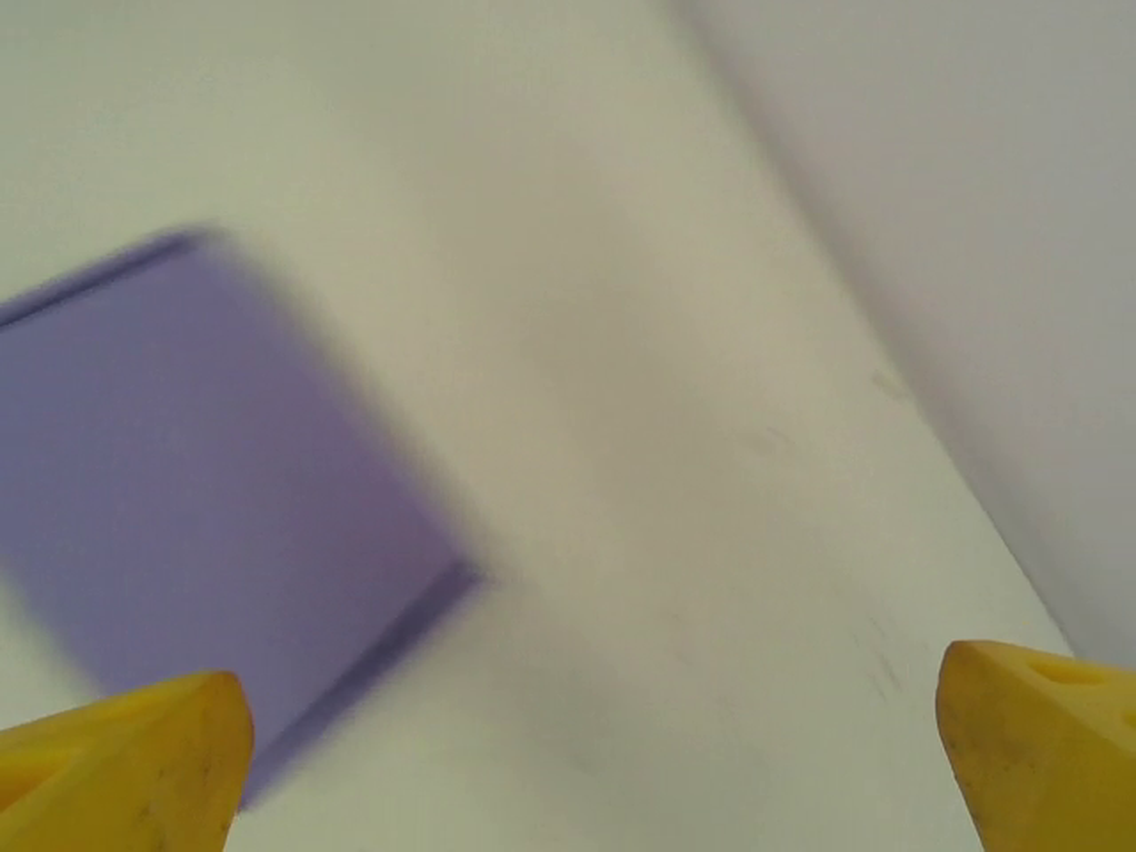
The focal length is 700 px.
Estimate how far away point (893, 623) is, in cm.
41.5
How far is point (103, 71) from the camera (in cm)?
26.3
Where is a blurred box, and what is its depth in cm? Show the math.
Position in the image: (196, 478)
Endpoints: (22, 297), (354, 700)
Apparent size = √((354 - 22)² + (700 - 297)²) = 522 px
Actual size ≈ 17.7 cm
Distance = focal length · actual size / apparent size = 700 · 17.7 / 522 = 23.7 cm
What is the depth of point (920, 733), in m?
0.40
